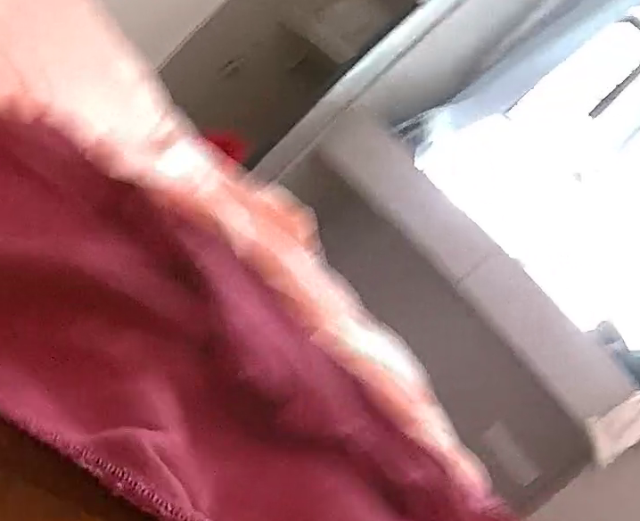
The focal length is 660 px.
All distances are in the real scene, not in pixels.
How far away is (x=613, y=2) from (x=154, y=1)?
183.0cm

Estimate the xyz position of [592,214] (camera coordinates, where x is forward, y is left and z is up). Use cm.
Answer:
(258.9, -112.8, 23.8)

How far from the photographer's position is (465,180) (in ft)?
9.021

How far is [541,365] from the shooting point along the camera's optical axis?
6.121 feet

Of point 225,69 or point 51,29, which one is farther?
point 225,69

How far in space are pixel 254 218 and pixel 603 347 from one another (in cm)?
138.0

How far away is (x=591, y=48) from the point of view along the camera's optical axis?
2.655 meters

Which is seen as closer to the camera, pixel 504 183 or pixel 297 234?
pixel 297 234

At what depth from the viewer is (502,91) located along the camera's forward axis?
250.0 centimetres

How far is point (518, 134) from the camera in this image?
8.942 ft

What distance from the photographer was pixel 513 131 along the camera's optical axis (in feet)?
8.966

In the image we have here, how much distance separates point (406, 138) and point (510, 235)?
0.649m

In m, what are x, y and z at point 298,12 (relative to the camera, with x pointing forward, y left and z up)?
(2.491, 0.063, 0.996)

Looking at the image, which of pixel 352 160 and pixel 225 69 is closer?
pixel 352 160

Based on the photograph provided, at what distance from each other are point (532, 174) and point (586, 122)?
1.997 ft

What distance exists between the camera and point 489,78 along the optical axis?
250.9 centimetres

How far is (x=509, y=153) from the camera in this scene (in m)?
2.720

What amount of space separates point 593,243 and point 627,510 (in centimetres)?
123.4

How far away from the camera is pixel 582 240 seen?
258.8cm

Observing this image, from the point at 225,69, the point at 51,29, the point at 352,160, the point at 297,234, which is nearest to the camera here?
the point at 51,29

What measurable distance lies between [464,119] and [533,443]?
4.050ft

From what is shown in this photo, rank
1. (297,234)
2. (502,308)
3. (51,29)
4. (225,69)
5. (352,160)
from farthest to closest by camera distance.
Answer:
1. (225,69)
2. (352,160)
3. (502,308)
4. (297,234)
5. (51,29)

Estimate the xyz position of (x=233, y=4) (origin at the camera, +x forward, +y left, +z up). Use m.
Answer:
(2.303, 0.287, 0.960)
